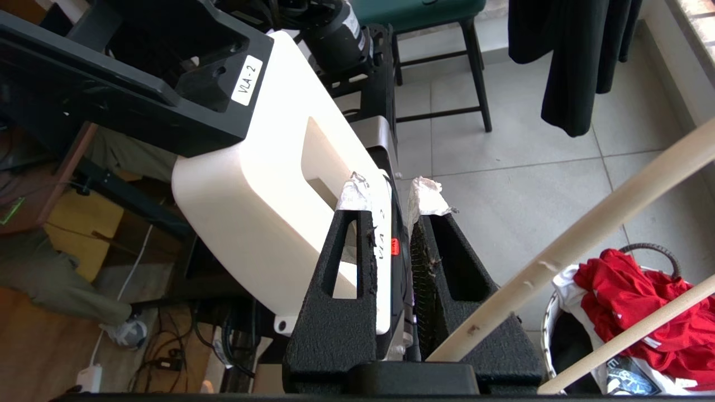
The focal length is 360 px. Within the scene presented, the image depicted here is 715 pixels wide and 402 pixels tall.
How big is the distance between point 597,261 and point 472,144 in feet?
2.914

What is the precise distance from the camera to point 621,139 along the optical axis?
130.3 centimetres

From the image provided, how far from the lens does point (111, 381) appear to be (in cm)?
148.8

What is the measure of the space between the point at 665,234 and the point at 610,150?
1.164 feet

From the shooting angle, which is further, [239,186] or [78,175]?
[78,175]

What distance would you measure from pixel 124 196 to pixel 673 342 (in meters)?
1.556

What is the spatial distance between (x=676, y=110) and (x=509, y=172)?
589mm

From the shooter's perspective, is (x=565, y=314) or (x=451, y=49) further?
(x=451, y=49)

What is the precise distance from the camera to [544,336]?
775 mm

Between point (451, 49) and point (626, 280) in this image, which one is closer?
point (626, 280)

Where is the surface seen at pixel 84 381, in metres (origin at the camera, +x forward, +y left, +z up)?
(1.500, 1.160, -0.755)

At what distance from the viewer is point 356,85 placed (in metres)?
0.583

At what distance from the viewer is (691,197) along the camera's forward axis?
112.0 centimetres

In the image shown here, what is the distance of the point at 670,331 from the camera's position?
2.084 ft

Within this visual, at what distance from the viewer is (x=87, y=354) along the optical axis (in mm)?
1623

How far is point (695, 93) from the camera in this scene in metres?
1.129

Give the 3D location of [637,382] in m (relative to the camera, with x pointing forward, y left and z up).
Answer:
(0.671, -0.521, -0.339)

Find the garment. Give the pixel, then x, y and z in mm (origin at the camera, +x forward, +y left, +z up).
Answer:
(631, 302), at (667, -506, -187)
